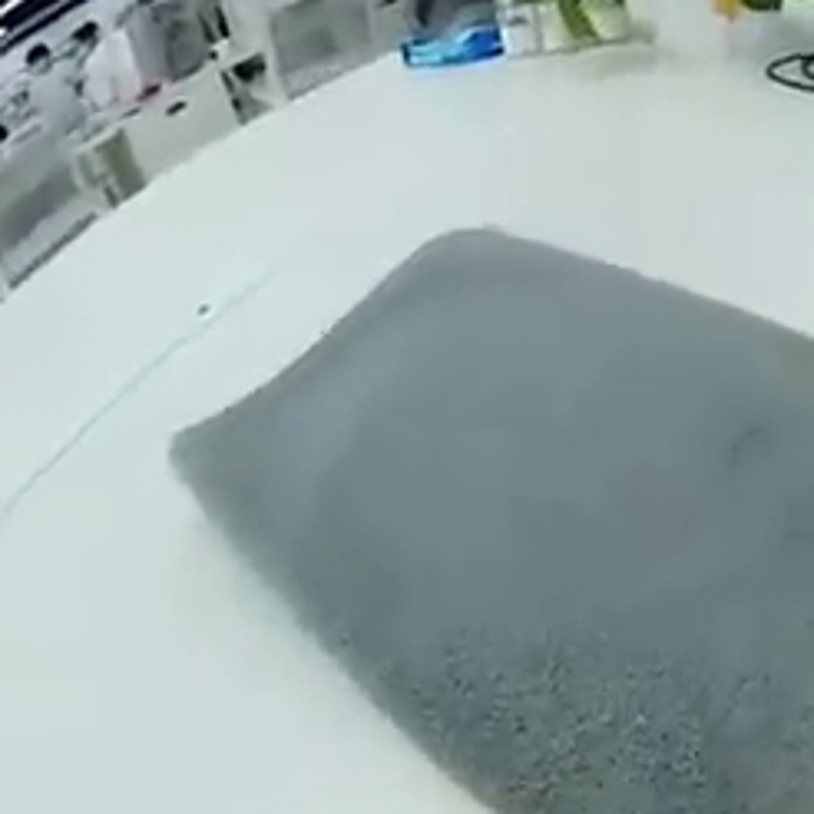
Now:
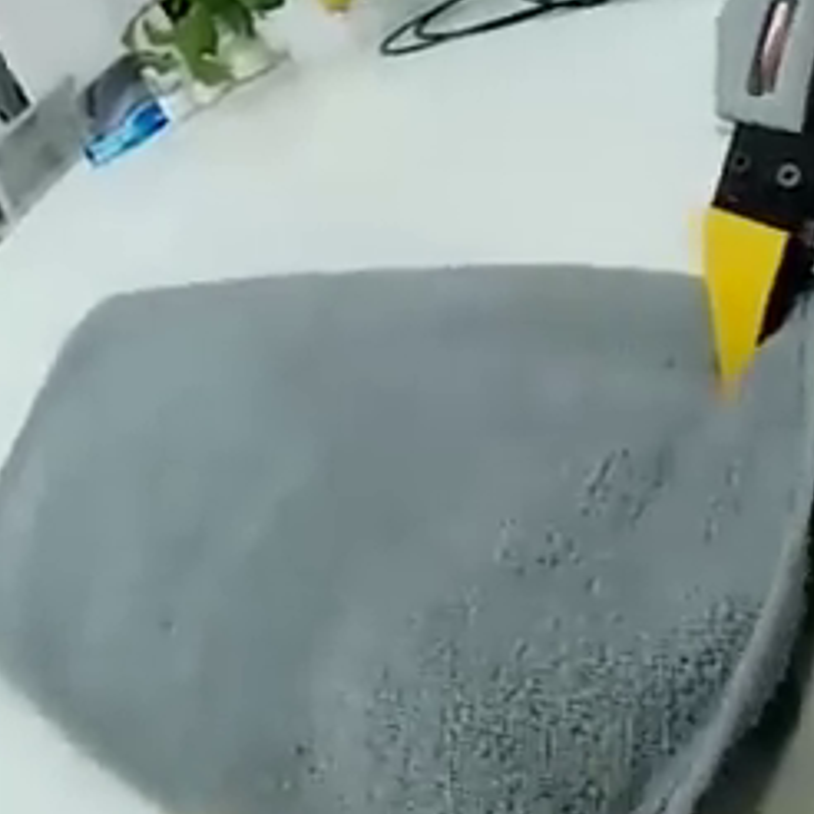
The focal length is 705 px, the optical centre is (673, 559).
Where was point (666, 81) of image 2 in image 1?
out of view
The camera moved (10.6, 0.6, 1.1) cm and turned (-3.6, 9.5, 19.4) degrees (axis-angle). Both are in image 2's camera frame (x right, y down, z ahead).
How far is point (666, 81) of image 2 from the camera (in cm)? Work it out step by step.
Match in image 1: out of view, so can't triangulate
Depth ≈ 30.7 cm
